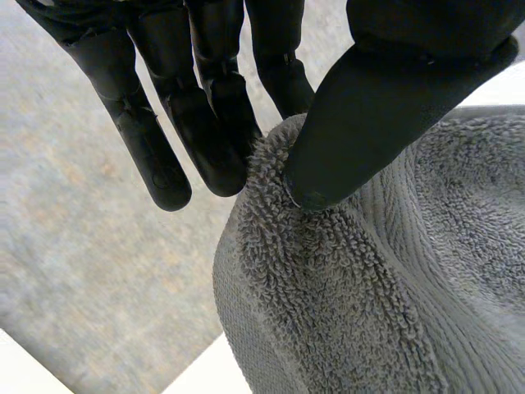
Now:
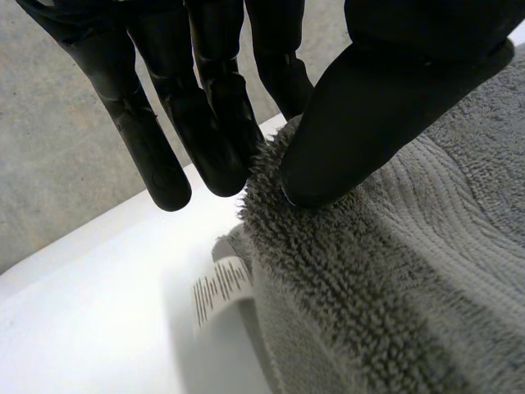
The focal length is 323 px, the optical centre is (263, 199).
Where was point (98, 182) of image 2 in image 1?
[172, 343]
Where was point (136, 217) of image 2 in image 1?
[216, 375]
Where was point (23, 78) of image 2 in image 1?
[98, 272]
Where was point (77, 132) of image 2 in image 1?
[147, 303]
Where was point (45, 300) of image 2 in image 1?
out of view
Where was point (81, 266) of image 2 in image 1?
out of view
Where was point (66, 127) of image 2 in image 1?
[138, 301]
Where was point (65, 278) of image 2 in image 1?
out of view
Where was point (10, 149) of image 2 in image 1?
[95, 335]
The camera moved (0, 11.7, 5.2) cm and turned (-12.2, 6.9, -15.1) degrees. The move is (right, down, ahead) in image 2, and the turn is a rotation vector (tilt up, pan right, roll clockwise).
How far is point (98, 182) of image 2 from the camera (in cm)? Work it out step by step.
Match in image 1: (172, 343)
Lens distortion: small
With the camera's turn undone = (172, 343) rotated by (12.2, -6.9, 15.1) degrees = (110, 240)
Disparity in y = 240 - 182 = 58 px
Pixels from centre = 240 - 199 = 41 px
Depth = (focal length * move down - pixels from centre * move ahead) / disparity = (323 * 11.7 - 41 * 5.2) / 58 = (3779.1 - 213.2) / 58 = 3565.9 / 58 = 61.5 cm
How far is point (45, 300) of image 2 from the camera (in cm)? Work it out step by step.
Match in image 1: out of view, so can't triangulate
Depth by eye ≈ 42.5 cm
